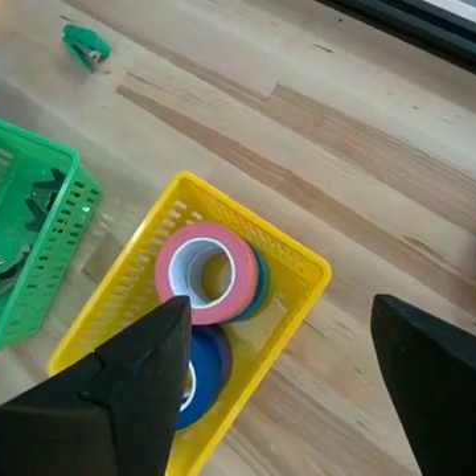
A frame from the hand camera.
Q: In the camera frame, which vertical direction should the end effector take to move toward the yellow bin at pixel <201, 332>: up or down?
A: down
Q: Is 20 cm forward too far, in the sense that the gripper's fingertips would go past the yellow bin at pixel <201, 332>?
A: yes
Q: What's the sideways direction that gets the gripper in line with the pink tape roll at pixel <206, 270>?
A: left
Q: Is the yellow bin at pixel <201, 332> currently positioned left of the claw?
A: yes
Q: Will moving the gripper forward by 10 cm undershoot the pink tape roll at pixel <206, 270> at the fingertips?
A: yes
